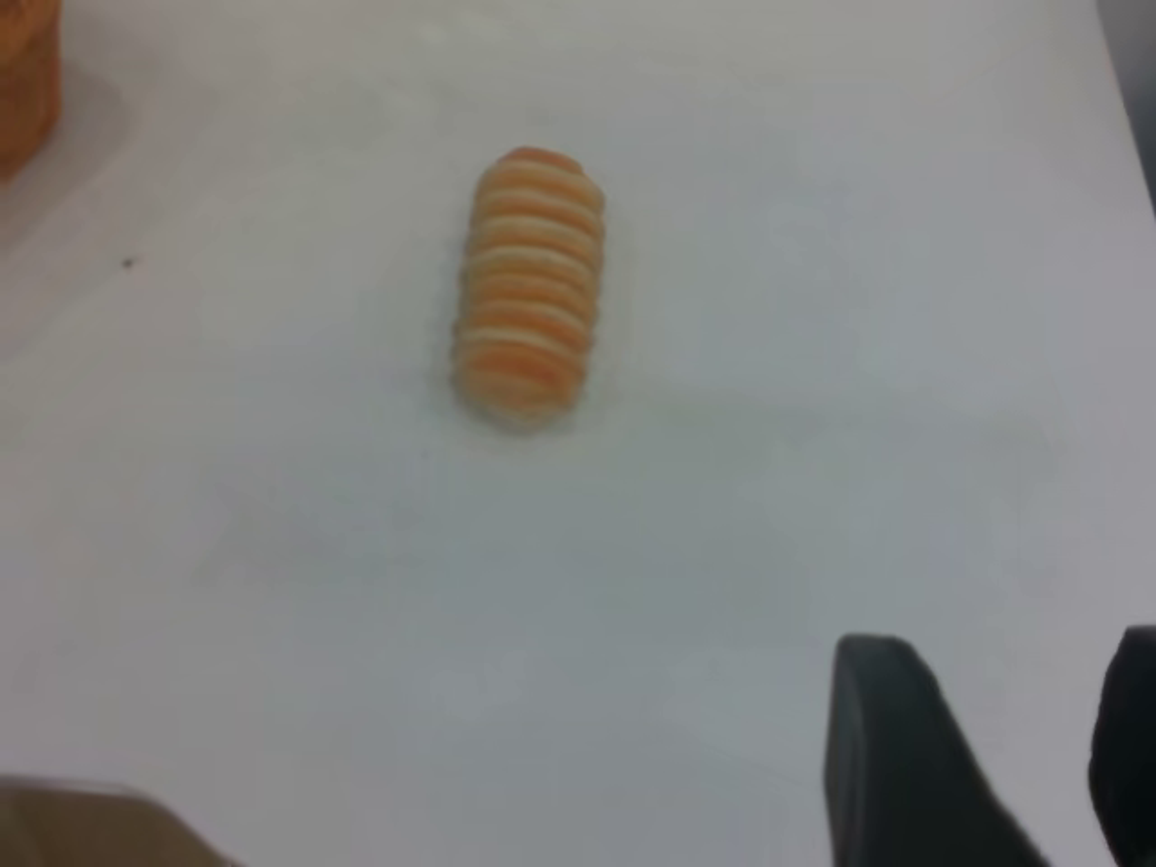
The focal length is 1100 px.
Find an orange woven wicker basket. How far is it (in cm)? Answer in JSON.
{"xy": [33, 44], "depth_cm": 49.0}
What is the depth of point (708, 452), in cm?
49.2
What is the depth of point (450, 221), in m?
0.552
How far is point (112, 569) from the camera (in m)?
0.450
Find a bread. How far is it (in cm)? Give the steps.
Position in the image: (531, 271)
Opposite edges: (464, 278), (596, 294)
Size in pixels = √((596 - 464)² + (294 - 278)²) = 133 px
Physical size ≈ 6.0 cm
Distance = focal length · physical size / size in pixels = 1100 · 6.0 / 133 = 49.6 cm
